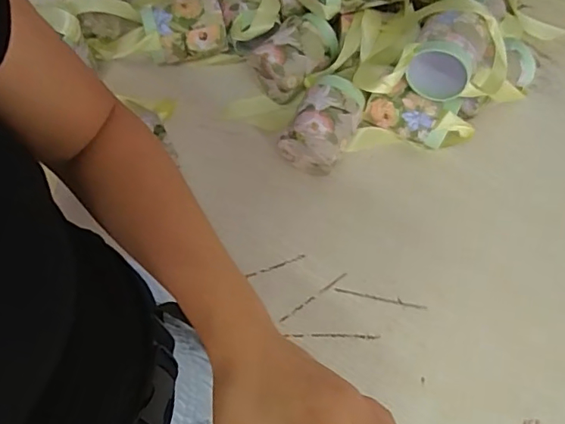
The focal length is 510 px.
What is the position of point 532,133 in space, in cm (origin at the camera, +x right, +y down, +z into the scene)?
(31.6, -9.9, 64.5)

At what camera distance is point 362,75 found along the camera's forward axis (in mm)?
567

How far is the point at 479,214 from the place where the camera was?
59.2cm

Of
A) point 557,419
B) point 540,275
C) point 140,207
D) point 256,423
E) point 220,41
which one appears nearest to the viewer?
point 256,423

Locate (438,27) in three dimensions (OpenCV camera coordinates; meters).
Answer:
(0.164, -0.195, 0.539)

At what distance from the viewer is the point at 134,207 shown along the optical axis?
1.054ft

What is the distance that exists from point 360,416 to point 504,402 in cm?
33.7

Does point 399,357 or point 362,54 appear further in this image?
point 362,54

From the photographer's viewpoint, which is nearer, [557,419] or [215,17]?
[557,419]

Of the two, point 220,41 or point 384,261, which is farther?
point 220,41

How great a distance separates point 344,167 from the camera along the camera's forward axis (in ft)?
2.037

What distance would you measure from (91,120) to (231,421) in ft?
0.638

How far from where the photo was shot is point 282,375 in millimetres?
272

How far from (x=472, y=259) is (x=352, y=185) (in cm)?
16.0

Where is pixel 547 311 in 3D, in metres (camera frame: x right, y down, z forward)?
(0.292, 0.110, 0.562)

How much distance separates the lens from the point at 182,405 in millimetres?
405

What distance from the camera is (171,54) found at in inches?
24.99

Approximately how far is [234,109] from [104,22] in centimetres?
19.4

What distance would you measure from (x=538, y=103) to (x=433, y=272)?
28.3 cm

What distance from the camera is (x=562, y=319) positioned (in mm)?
559

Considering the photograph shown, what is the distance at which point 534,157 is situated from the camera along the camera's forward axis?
0.631 m

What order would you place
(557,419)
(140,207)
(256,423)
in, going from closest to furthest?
(256,423) → (140,207) → (557,419)

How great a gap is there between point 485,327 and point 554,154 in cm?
24.6
